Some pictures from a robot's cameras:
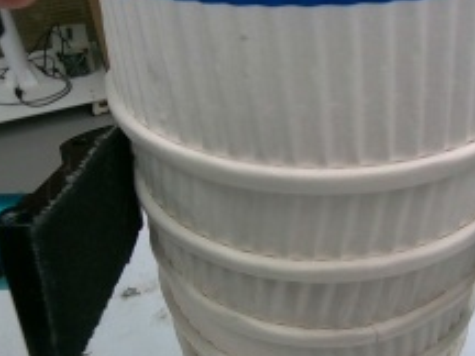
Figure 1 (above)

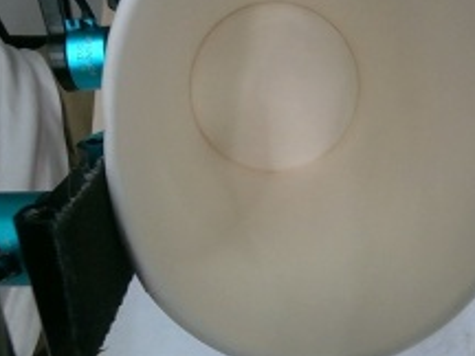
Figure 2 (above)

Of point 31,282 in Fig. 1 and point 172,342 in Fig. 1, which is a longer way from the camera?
Point 172,342 in Fig. 1

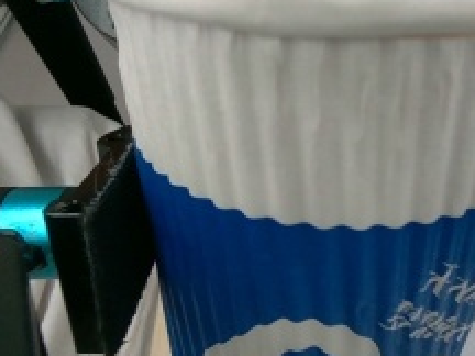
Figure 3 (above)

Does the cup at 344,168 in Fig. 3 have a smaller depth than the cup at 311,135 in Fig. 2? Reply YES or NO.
YES

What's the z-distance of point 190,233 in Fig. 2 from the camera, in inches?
Approx. 4 in

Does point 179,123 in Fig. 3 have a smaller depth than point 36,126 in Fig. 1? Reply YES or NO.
YES

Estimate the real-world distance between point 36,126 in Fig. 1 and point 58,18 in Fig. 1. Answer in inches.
Approx. 28 in

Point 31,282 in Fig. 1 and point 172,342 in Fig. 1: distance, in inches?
Approx. 13 in

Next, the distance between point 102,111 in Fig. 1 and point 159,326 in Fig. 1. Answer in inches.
Approx. 67 in

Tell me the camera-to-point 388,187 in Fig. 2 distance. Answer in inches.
Approx. 5 in

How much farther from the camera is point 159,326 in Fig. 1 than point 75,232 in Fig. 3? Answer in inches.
13 in

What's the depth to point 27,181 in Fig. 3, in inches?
Approx. 12 in

